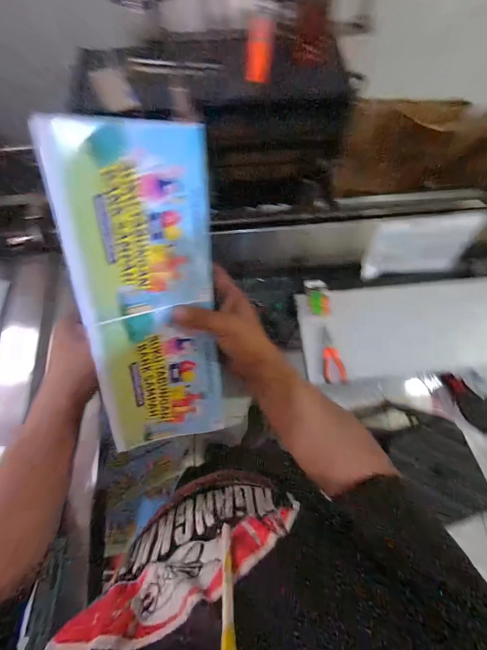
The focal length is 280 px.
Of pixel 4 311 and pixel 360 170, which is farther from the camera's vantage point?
pixel 360 170

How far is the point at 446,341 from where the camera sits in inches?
50.26

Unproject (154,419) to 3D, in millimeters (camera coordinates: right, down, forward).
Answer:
(-98, 100, 315)

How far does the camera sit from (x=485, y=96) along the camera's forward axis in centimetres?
104.1

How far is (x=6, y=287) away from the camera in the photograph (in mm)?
540

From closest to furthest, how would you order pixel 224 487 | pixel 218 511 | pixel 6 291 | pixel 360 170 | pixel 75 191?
pixel 75 191, pixel 218 511, pixel 224 487, pixel 6 291, pixel 360 170

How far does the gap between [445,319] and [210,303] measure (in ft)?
4.416

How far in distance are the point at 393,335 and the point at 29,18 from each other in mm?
1565

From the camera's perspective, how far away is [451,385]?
130.4cm

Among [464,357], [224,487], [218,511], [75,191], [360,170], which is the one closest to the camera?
[75,191]

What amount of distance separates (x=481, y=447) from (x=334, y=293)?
938 millimetres

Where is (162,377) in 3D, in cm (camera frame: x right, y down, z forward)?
(-8.6, 5.2, 30.1)

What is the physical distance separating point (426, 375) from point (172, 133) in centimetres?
153.3

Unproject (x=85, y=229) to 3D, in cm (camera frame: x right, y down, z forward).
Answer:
(-12.6, -7.8, 21.5)

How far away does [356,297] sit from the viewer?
143.5cm

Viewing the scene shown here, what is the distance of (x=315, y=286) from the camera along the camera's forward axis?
31.57 inches

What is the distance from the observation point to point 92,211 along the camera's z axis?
21.4 cm

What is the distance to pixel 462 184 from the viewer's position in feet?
2.351

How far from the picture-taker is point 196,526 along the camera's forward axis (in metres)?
0.317

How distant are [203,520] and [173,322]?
0.217 metres

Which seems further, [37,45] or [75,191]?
[37,45]

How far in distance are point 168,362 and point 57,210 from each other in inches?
6.58

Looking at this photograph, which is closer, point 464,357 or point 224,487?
point 224,487
